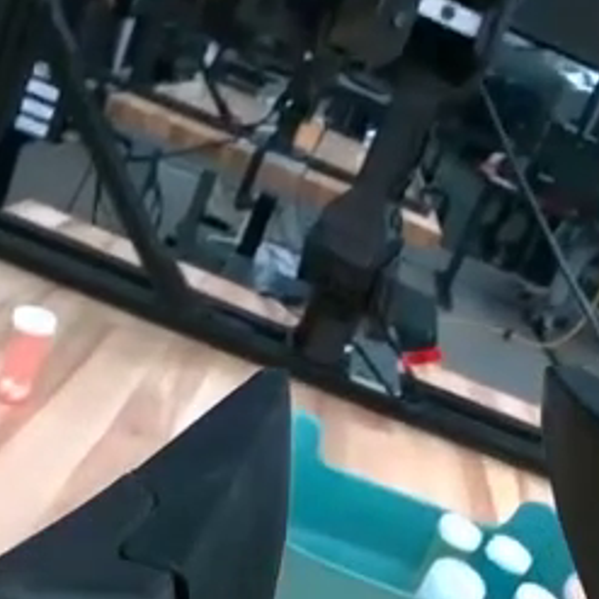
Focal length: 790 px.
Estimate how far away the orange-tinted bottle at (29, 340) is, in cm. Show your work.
Actual size ≈ 6.5 cm
Edge pixels: (14, 400), (38, 306)
Size in pixels = sqrt((38 - 14)^2 + (400 - 306)^2) = 97 px
Depth = focal length * actual size / size in pixels = 790 * 6.5 / 97 = 52.9 cm
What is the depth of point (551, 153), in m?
3.814
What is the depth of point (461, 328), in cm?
384.2
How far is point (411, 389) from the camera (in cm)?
75.0
